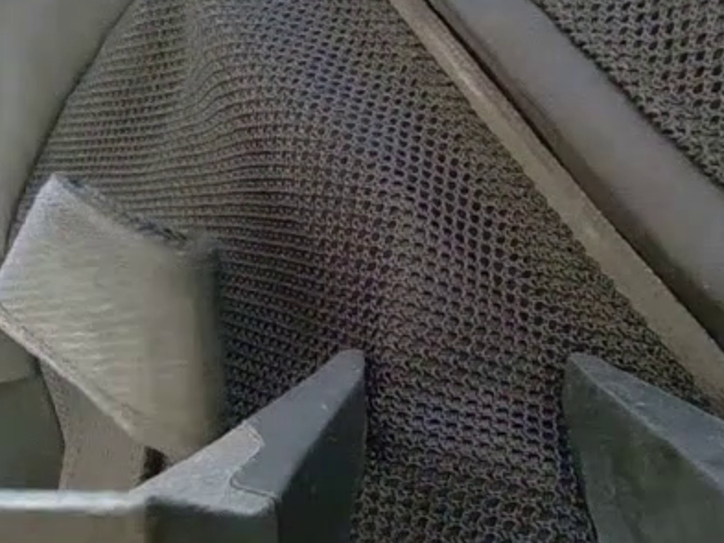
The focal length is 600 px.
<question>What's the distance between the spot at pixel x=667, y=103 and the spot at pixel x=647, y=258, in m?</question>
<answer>roughly 0.031 m</answer>
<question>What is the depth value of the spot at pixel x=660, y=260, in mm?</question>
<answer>Estimated at 105 mm.</answer>
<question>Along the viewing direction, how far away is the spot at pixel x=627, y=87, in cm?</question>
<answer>It's about 11.5 cm away.</answer>
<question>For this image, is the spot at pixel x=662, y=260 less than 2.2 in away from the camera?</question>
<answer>nope</answer>
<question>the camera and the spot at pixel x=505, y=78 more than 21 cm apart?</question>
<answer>nope</answer>
